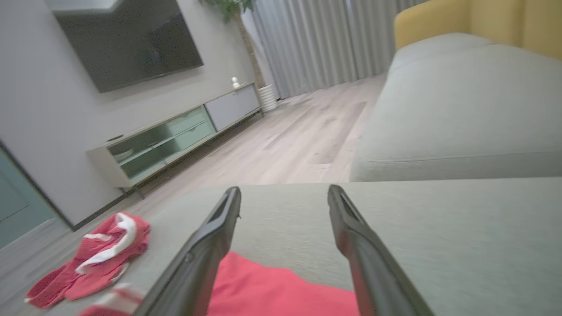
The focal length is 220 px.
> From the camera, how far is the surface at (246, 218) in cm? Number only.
36.0
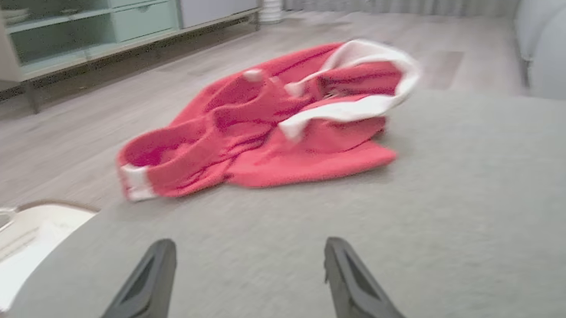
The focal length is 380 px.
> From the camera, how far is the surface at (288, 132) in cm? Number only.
29.3
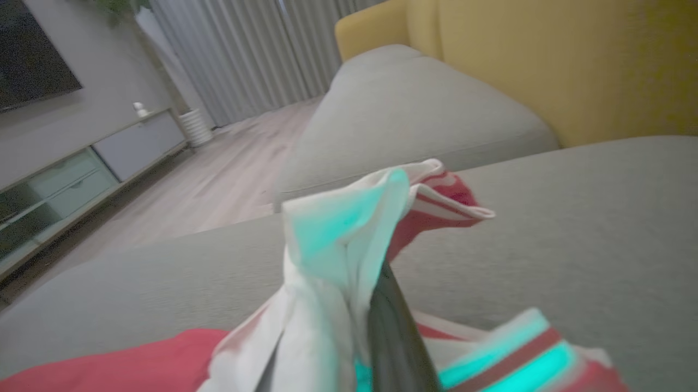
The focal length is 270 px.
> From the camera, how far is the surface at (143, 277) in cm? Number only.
34.7
